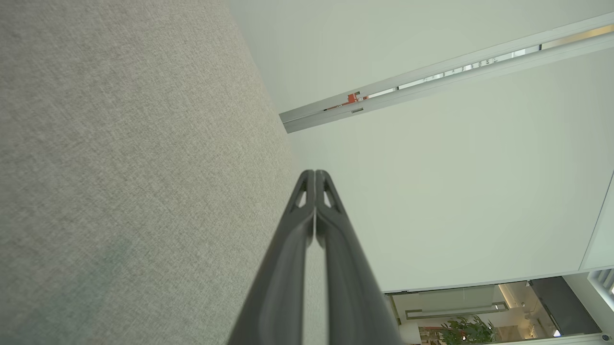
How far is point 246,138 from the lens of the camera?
28.1 centimetres

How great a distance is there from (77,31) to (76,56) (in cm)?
1.8

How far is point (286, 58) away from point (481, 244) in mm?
1015

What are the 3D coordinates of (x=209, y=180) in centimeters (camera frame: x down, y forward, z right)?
(1.5, 20.8, -8.8)

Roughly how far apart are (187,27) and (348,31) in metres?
0.476

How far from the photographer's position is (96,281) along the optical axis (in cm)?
11.8

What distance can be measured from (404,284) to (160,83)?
1.282 m

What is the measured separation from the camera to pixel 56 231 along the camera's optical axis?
10.8 centimetres

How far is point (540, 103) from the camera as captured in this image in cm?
61.8

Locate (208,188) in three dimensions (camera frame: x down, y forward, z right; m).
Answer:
(0.021, 0.205, -0.087)

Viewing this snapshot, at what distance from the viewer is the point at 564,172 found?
710 mm

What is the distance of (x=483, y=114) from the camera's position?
658 millimetres

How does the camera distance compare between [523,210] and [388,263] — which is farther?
[388,263]

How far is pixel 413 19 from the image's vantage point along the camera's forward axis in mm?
561

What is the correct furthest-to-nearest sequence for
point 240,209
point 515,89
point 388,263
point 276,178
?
point 388,263
point 515,89
point 276,178
point 240,209

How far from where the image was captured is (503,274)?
986 millimetres

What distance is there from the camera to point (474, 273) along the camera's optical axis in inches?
39.70

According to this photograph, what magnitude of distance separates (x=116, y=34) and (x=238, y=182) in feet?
0.510

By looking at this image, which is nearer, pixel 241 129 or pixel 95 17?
pixel 95 17

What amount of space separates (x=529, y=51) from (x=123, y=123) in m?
0.842

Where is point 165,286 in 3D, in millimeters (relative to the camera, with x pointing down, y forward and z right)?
(82, 152, -95)

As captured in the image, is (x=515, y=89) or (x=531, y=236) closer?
(x=515, y=89)

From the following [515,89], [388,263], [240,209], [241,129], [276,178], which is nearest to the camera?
[240,209]
